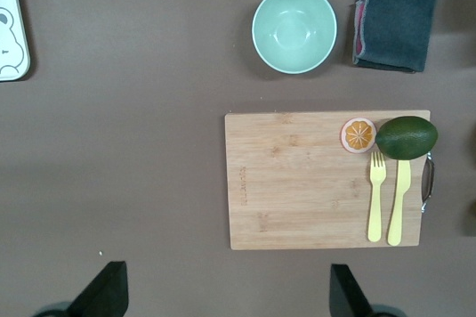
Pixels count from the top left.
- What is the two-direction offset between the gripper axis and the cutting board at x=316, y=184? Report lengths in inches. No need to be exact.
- 5 inches right, 2 inches down
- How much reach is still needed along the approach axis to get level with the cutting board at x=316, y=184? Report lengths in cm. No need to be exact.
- approximately 40 centimetres
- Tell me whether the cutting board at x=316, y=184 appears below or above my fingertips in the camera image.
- above
